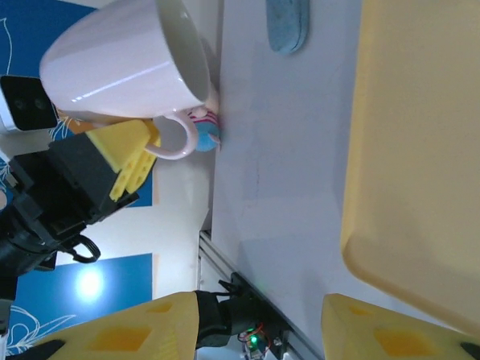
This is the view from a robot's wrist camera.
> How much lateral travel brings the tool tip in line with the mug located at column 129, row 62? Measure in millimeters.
80 millimeters left
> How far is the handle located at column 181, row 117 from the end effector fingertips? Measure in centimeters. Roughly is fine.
17 centimeters
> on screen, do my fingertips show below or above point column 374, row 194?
below
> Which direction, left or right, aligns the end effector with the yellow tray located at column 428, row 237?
right
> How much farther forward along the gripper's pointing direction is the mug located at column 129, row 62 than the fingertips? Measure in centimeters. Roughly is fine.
14 centimeters
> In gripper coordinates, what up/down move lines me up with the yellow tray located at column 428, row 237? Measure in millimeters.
96 millimeters down
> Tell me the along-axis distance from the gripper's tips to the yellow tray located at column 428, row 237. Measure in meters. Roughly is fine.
0.18 meters
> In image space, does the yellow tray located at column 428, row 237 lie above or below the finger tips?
above
